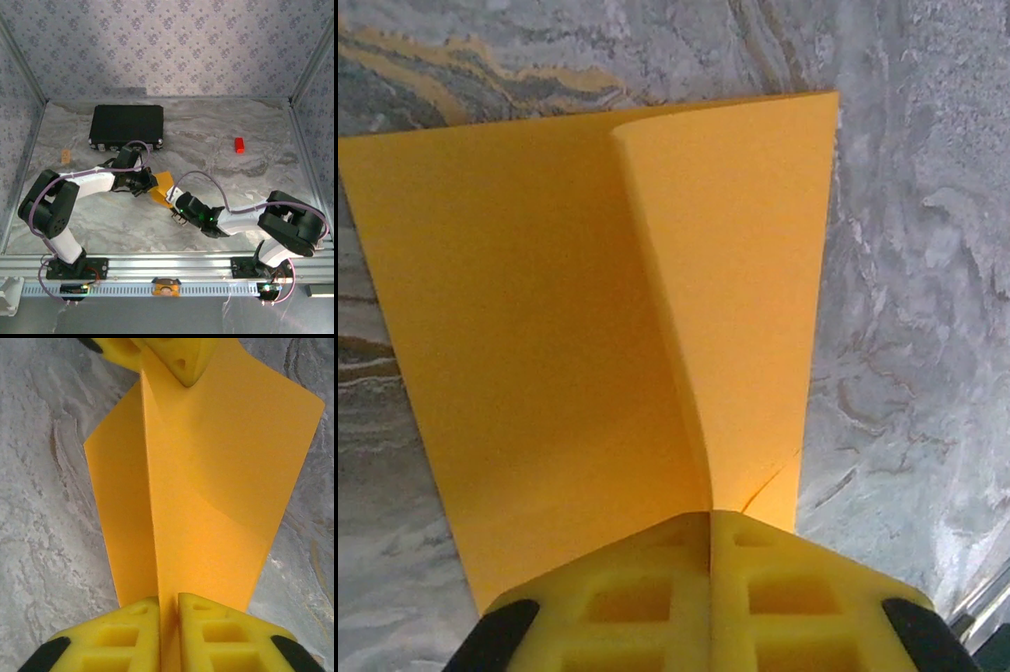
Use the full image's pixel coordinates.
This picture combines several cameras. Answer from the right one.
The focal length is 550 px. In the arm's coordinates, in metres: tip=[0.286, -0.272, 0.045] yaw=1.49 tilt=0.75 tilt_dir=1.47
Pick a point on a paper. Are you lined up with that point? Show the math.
Paper: pixel (567, 322)
Where the gripper would land if it went straight down: (606, 461)
Gap right in the picture ≈ -0.006 m
Gap up in the picture ≈ 0.034 m
Picture right, in the arm's axes = (cos(yaw), sin(yaw)) = (cos(1.49), sin(1.49)) = (0.081, 0.997)
Picture up, in the arm's axes = (-sin(yaw), cos(yaw)) = (-0.997, 0.081)
Move = gap right · picture right + gap up · picture up = -0.006 · (0.081, 0.997) + 0.034 · (-0.997, 0.081) = (-0.034, -0.003) m
Goal = tip + move = (0.286, -0.272) + (-0.034, -0.003) = (0.252, -0.275) m
Length of the move = √((-0.034)² + (-0.003)²) = 0.034 m
Lined up (within 0.02 m)? 0.034 ≥ 0.02, so no
